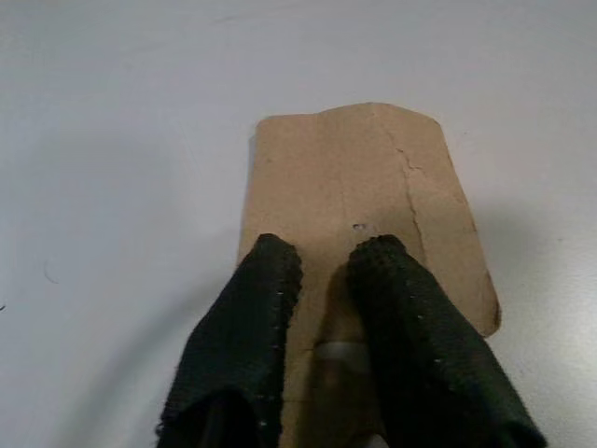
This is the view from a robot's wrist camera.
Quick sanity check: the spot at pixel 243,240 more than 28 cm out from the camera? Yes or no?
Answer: no
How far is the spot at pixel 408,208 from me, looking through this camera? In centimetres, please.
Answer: roughly 10.9 cm
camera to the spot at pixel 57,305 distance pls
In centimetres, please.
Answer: roughly 11.0 cm
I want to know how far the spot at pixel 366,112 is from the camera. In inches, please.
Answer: roughly 5.2 in
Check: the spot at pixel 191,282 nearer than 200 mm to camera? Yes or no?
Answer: yes
